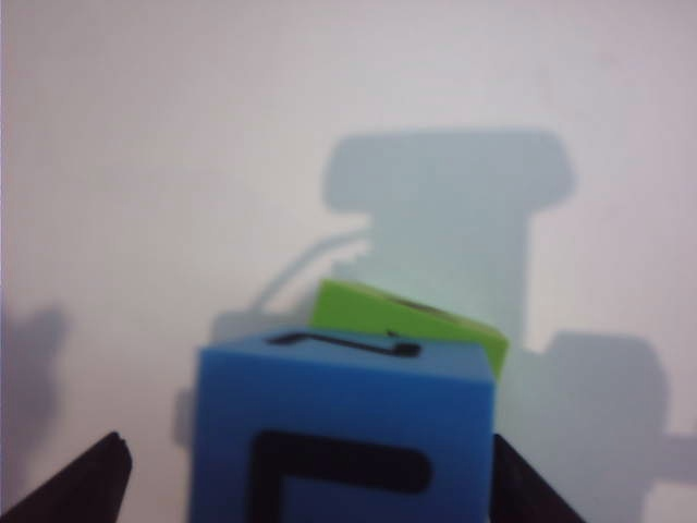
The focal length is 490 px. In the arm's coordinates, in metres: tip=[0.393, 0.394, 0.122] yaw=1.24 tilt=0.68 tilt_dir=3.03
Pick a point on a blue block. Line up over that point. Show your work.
Blue block: at (339, 437)
Where the gripper would land: (308, 452)
Offset right in the image: about 0.008 m
Offset up in the image: about 0.006 m
Image right, in the arm's axes = (cos(yaw), sin(yaw)) = (cos(1.24), sin(1.24)) = (0.325, 0.946)
Image up, in the arm's axes = (-sin(yaw), cos(yaw)) = (-0.946, 0.325)
Move = offset right * image right + offset up * image up = 0.008 * (0.325, 0.946) + 0.006 * (-0.946, 0.325) = (-0.003, 0.010) m
New position = tip + move = (0.393, 0.394) + (-0.003, 0.010) = (0.390, 0.404) m
Length of the move = sqrt((-0.003)^2 + 0.010^2) = 0.010 m
Lined up already (within 0.02 m)? 0.010 < 0.02, so yes
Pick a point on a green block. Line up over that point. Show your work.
Green block: at (414, 320)
Where the gripper would land: (308, 452)
Offset right in the image: about 0.018 m
Offset up in the image: about 0.025 m
Image right, in the arm's axes = (cos(yaw), sin(yaw)) = (cos(1.24), sin(1.24)) = (0.325, 0.946)
Image up, in the arm's axes = (-sin(yaw), cos(yaw)) = (-0.946, 0.325)
Move = offset right * image right + offset up * image up = 0.018 * (0.325, 0.946) + 0.025 * (-0.946, 0.325) = (-0.018, 0.025) m
New position = tip + move = (0.393, 0.394) + (-0.018, 0.025) = (0.375, 0.419) m
Length of the move = sqrt((-0.018)^2 + 0.025^2) = 0.031 m
Lined up already (within 0.02 m)? 0.031 >= 0.02, so no
